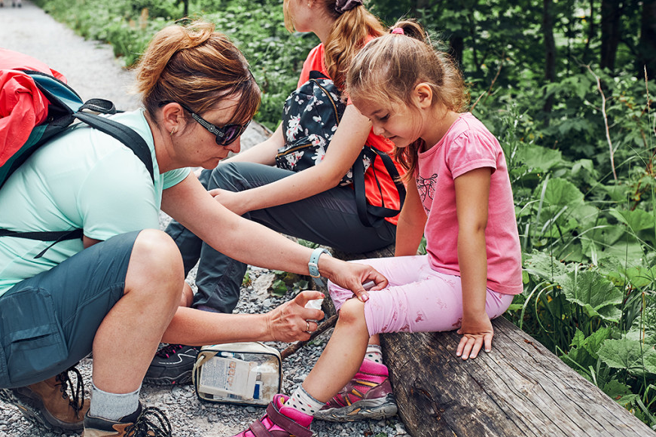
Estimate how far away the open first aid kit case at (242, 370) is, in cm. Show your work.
Opposite edges: (192, 374), (281, 374)
Actual size ~ 33.3 cm
Size in pixels = 281 - 192 = 89 px
Focal length ~ 620 px
Depth = focal length * actual size / size in pixels = 620 * 33.3 / 89 = 232.0 cm
